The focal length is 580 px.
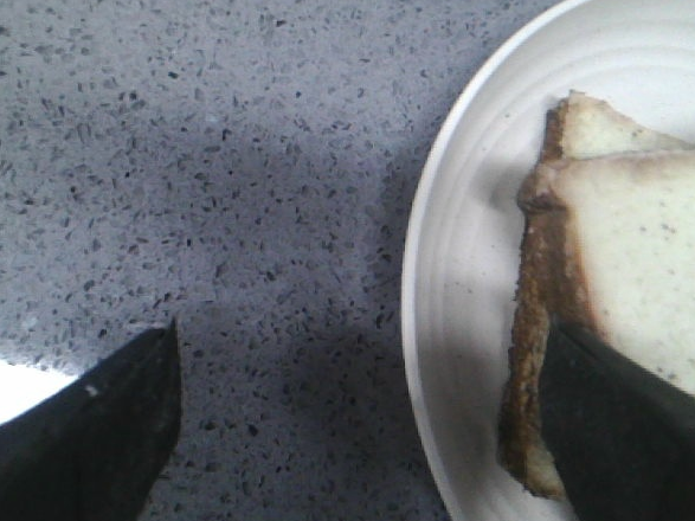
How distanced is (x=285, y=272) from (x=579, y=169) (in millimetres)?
79

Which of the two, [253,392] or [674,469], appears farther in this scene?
[253,392]

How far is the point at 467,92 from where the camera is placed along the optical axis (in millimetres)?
146

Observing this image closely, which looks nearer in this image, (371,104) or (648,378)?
(648,378)

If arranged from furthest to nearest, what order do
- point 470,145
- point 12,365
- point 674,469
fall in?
point 470,145
point 12,365
point 674,469

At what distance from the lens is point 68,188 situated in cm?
14.9

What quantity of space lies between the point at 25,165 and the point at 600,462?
0.143 meters

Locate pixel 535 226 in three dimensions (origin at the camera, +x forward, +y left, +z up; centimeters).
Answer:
(14.6, -4.8, 0.9)

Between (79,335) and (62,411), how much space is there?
0.076 m

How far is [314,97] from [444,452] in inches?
3.99

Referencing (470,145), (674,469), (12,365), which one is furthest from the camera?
(470,145)

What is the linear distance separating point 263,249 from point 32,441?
0.304ft

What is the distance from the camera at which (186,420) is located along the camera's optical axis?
0.493 feet

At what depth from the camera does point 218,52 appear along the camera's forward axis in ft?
0.528

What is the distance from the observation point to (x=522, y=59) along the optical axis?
159 millimetres

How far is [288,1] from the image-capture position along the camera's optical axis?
0.167 meters

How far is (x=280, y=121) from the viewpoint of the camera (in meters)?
0.163

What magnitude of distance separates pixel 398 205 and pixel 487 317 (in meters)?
0.042

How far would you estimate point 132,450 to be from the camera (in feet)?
0.291

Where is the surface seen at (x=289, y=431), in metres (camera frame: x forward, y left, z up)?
(0.156, 0.015, -0.045)

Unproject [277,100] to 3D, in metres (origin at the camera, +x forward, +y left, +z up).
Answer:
(0.163, 0.020, 0.046)

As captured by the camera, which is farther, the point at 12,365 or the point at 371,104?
the point at 371,104

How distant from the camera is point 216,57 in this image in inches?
6.32
